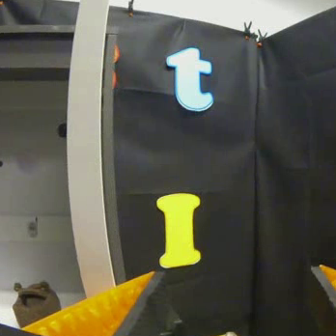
[request] What's the 3D distance the spot at pixel (277,127) to the spot at pixel (296,265) in m? Reply in plain English.
[reply] Just about 0.7m.
[request] Could you figure out which of the spot at pixel (166,57) and the spot at pixel (333,16) is farther away? Reply in plain English.
[reply] I think the spot at pixel (166,57).
[request] Report the depth value at the spot at pixel (277,127). In m, please. Reply in plain English.
[reply] Around 1.3m.
[request] How much distance separates the camera from the spot at pixel (151,264) in m? Reply in plain English.
[reply] Maybe 1.2m.
[request] Now find how far the spot at pixel (235,130) is from the spot at pixel (186,138). In m, please. Reply in plain English.
[reply] Just about 0.2m.
[request] what depth is the spot at pixel (235,130) at
In m, please. Reply in plain English.
[reply] Roughly 1.3m from the viewpoint.
